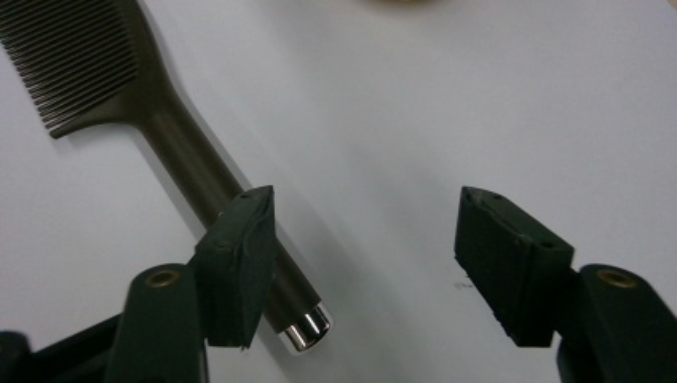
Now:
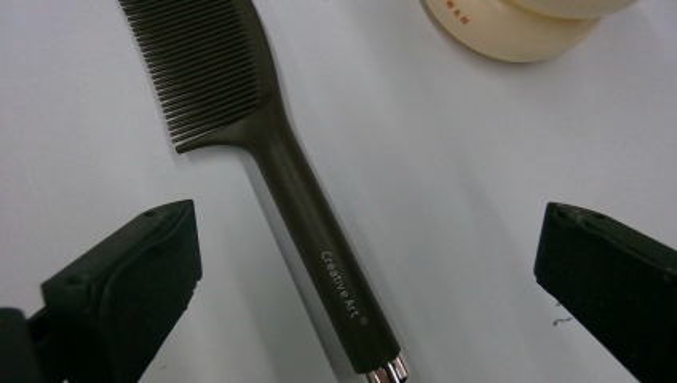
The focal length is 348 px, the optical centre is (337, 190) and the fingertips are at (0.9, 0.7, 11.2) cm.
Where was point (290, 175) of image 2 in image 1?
[178, 139]
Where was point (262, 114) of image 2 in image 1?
[141, 83]
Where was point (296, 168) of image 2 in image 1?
[183, 131]
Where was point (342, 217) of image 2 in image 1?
[250, 180]
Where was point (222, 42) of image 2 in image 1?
[90, 18]
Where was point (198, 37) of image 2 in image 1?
[61, 16]
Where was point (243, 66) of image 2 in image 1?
[116, 39]
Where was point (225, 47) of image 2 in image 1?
[93, 22]
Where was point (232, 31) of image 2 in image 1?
[99, 5]
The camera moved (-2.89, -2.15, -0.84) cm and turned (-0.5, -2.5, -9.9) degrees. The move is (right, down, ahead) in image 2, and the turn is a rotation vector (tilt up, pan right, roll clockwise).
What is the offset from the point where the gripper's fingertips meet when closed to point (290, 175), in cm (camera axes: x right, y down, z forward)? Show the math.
Same point in image 1: (178, 139)
Lens distortion: small
Corrected for the turn = (178, 139) rotated by (0.5, 2.5, 9.9) degrees = (207, 112)
Shift in x = 207 - 290 = -83 px
Pixels from centre = 207 - 337 = -130 px
Depth = (focal length · move right - pixels from centre · move ahead) / shift = (348 · (-2.89) - (-130) · (-0.84)) / (-83) = (-1005.72 - 109.2) / (-83) = -1114.92 / (-83) = 13.4 cm
Right of the camera = (x - centre x) · depth / focal length = (290 - 337) · 13.4 / 348 = -1.8 cm
Down from the camera = (y - centre y) · depth / focal length = (175 - 190) · 13.4 / 348 = -0.6 cm
From the fingertips = (right, down, depth) - fingertips = (-1.8, -0.6, 13.4) - (0.9, 0.7, 11.2) = (-2.7, -1.3, 2.2) cm
Would closing now pinch that exact spot? no
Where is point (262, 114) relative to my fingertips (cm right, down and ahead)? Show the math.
Same point in image 1: (141, 83)
Lens distortion: small
Corrected for the turn = (141, 83) rotated by (0.5, 2.5, 9.9) degrees = (181, 52)
Shift in x = 181 - 262 = -81 px
Pixels from centre = 181 - 337 = -156 px
Depth = (focal length · move right - pixels from centre · move ahead) / shift = (348 · (-2.89) - (-156) · (-0.84)) / (-81) = (-1005.72 - 131.04) / (-81) = -1136.76 / (-81) = 14.0 cm
Right of the camera = (x - centre x) · depth / focal length = (262 - 337) · 14.0 / 348 = -3.0 cm
Down from the camera = (y - centre y) · depth / focal length = (114 - 190) · 14.0 / 348 = -3.1 cm
From the fingertips = (right, down, depth) - fingertips = (-3.0, -3.1, 14.0) - (0.9, 0.7, 11.2) = (-3.9, -3.8, 2.8) cm
Would closing now pinch that exact spot? no
